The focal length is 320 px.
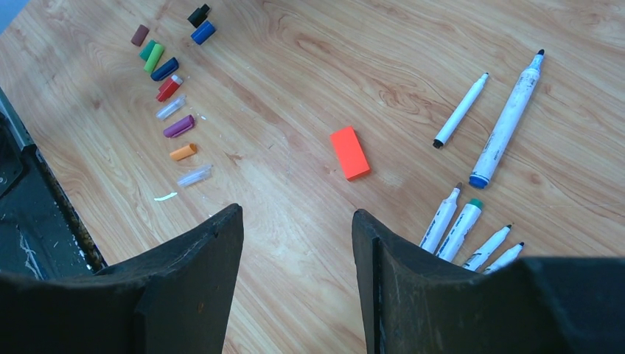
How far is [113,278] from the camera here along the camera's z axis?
0.07 m

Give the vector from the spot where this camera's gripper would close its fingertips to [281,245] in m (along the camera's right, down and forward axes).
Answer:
(-0.022, 0.052, 0.170)

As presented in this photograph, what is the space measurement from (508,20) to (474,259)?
0.763ft

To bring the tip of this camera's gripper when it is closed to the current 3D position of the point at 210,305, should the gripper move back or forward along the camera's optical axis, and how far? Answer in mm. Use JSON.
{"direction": "back", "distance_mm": 49}

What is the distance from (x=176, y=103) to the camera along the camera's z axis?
403 millimetres

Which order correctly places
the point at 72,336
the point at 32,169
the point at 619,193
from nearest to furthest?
1. the point at 72,336
2. the point at 619,193
3. the point at 32,169

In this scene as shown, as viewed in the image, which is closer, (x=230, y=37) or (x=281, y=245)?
(x=281, y=245)

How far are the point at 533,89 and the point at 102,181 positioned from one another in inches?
19.82

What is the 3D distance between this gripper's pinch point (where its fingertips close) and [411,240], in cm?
17.0

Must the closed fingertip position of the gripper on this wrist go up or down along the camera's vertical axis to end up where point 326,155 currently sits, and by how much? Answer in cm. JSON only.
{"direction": "up", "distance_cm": 3.9}

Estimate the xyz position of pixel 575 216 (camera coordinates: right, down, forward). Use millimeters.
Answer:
(211, 33, 249)

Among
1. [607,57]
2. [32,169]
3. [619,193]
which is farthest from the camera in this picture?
[32,169]

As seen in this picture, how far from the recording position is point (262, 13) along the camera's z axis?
15.96 inches

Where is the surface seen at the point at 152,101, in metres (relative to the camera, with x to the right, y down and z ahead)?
(-0.213, -0.100, 0.428)

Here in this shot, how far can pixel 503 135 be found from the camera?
267mm

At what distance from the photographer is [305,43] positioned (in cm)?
37.3

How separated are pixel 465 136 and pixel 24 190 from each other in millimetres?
594

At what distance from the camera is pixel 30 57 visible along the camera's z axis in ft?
1.80

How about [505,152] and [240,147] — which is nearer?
[505,152]

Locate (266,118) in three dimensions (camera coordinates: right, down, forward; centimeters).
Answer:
(-4.9, -6.5, 36.3)

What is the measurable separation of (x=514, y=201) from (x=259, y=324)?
257 mm

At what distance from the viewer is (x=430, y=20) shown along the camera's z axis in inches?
13.00

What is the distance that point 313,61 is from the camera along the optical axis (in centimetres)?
36.3

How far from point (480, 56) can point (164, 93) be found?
1.220 feet

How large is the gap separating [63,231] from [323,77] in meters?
0.40

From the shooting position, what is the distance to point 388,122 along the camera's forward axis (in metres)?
0.32

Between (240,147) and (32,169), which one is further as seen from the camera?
(32,169)
